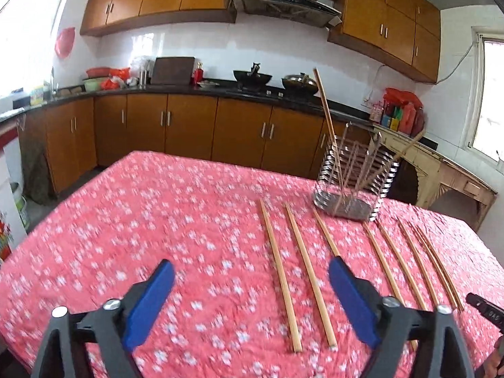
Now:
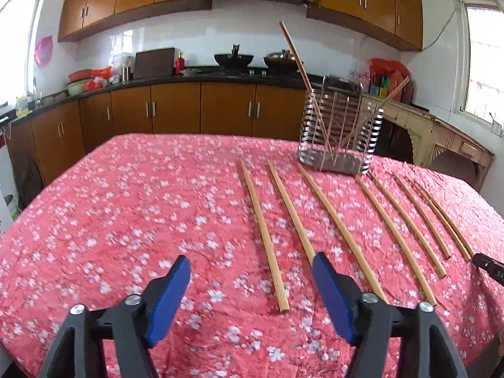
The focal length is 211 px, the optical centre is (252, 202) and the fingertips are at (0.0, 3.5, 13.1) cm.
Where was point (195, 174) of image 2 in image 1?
[218, 211]
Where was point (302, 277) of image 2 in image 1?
[312, 323]
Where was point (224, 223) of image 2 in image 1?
[248, 269]
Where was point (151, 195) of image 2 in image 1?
[177, 231]
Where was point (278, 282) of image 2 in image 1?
[293, 326]
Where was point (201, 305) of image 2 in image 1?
[231, 344]
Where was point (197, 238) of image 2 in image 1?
[224, 283]
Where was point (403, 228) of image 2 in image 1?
[401, 278]
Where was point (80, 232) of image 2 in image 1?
[108, 263]
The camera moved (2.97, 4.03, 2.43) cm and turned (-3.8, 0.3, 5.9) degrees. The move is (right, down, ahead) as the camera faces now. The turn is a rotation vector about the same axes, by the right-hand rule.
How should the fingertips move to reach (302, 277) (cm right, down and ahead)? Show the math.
In image 1: (312, 323)
Lens distortion: too large to triangulate
Estimated depth: about 16.6 cm
Right of the camera: about 4.2 cm
Down from the camera: about 6.3 cm
From the fingertips = (right, down, depth) - fingertips = (4.2, 6.3, 16.6) - (0.0, 3.5, 13.1) = (4.2, 2.8, 3.5) cm
Would closing now pinch that exact spot? no
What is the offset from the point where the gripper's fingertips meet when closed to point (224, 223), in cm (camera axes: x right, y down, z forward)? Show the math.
In image 1: (248, 269)
Lens distortion: too large to triangulate
Estimated depth: about 21.6 cm
Right of the camera = (x - centre x) * depth / focal length = (224 - 252) * 21.6 / 211 = -2.9 cm
Down from the camera = (y - centre y) * depth / focal length = (223 - 202) * 21.6 / 211 = 2.1 cm
From the fingertips = (right, down, depth) - fingertips = (-2.9, 2.1, 21.6) - (0.0, 3.5, 13.1) = (-2.9, -1.4, 8.5) cm
Would closing now pinch that exact spot? no
